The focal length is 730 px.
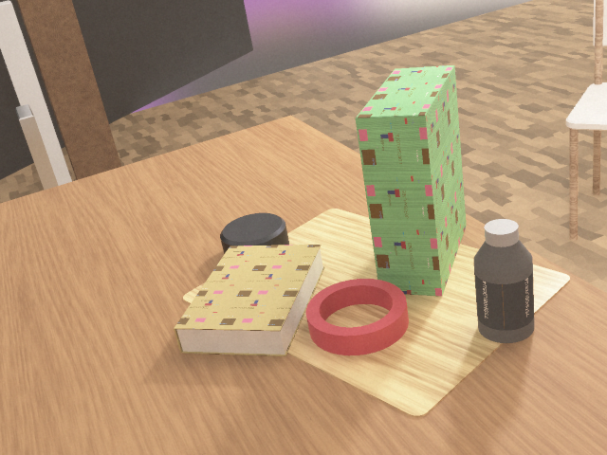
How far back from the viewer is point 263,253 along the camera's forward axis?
0.861m

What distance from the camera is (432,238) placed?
0.746 m

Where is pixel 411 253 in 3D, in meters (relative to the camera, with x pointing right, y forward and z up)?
(0.113, 0.764, -0.027)

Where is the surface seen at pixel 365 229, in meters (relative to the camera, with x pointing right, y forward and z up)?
(0.080, 0.941, -0.003)

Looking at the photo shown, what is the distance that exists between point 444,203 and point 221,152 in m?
0.612

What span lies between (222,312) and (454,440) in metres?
0.281

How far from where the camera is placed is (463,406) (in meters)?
0.627

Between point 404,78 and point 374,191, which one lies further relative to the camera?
point 404,78

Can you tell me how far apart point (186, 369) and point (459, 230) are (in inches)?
14.05

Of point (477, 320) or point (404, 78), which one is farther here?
point (404, 78)

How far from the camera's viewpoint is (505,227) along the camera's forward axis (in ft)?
2.166

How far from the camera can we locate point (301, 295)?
0.786 m

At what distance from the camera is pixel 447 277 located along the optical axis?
799 millimetres

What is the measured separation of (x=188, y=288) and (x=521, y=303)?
0.404 metres

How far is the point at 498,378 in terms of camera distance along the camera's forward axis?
0.651 meters

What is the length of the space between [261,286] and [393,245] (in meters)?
0.150

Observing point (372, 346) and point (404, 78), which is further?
point (404, 78)

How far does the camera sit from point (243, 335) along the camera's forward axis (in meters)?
0.732

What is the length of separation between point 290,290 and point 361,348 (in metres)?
0.112

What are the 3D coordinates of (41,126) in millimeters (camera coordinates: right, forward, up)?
(-959, 2661, 369)

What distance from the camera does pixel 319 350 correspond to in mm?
729
